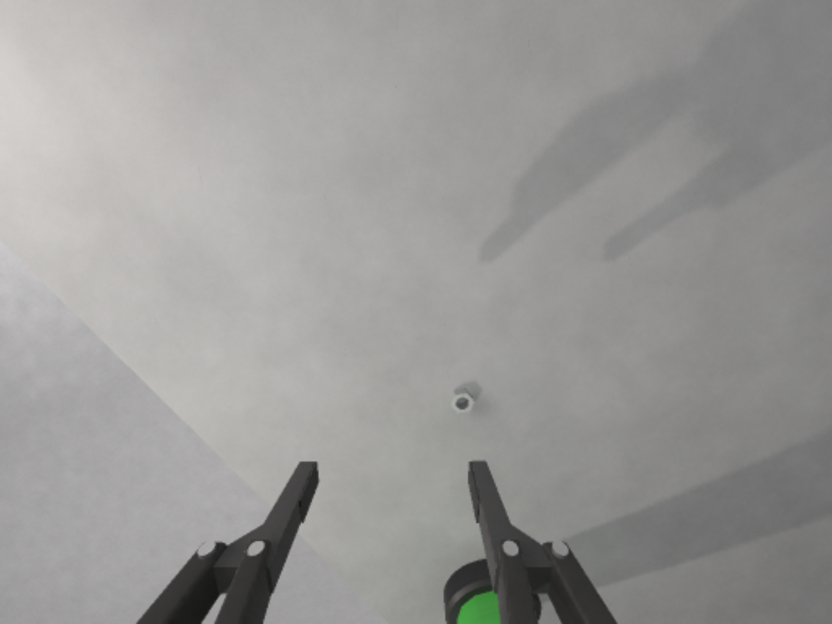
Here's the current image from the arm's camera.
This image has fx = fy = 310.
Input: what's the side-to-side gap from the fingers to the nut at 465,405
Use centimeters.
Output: 4.9 cm to the right.
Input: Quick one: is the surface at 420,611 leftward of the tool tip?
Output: No.
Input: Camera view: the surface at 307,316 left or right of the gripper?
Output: Left.
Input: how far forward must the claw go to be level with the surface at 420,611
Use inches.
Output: Around 4.2 in.
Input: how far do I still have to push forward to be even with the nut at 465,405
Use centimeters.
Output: Around 10.2 cm.
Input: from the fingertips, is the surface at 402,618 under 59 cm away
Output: Yes.
